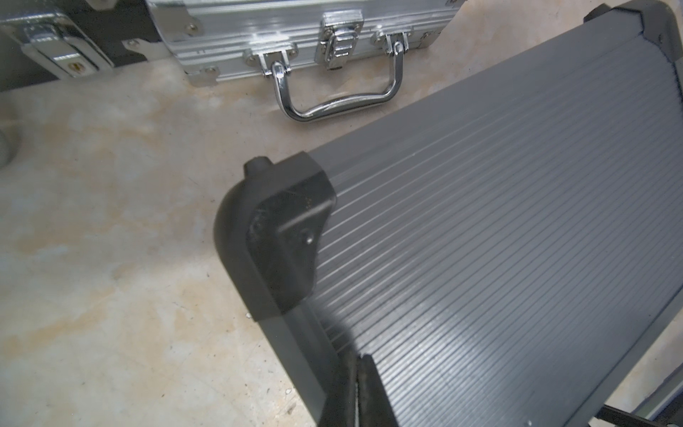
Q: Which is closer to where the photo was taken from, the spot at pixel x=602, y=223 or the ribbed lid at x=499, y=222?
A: the ribbed lid at x=499, y=222
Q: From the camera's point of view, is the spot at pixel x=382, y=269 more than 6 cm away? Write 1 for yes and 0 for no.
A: 1
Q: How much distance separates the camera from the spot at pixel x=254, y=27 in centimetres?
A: about 13.3 cm
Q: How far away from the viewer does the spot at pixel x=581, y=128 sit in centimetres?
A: about 14.2 cm
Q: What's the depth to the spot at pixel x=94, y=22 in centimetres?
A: about 11.7 cm
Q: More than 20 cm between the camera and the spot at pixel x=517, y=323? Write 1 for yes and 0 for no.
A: 0
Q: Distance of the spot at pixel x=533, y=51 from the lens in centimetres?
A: about 13.6 cm
